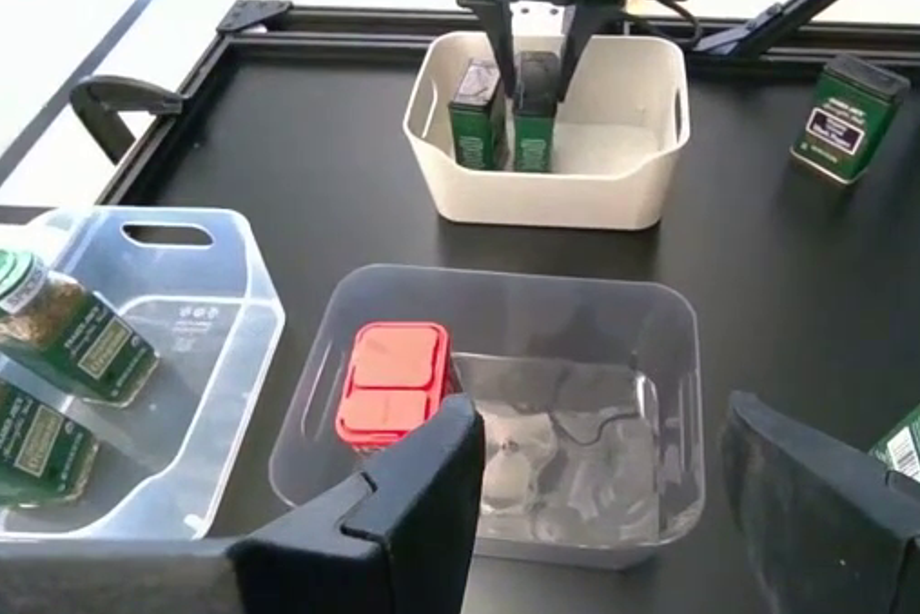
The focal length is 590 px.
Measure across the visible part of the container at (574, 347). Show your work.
True size ≈ 15.0 cm
Edge pixels: (481, 553), (501, 274)
Size in the image = √((501 − 481)² + (553 − 274)²) = 280 px
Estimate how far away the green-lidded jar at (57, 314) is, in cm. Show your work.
True size ≈ 5.5 cm
Edge pixels: (25, 365), (78, 282)
Size in the image = √((78 − 25)² + (365 − 282)²) = 98 px
Depth = focal length × true size ÷ size in the image = 590 × 5.5 ÷ 98 = 33.1 cm
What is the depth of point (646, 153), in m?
0.512
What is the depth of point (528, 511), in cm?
34.1
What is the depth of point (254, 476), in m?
0.358
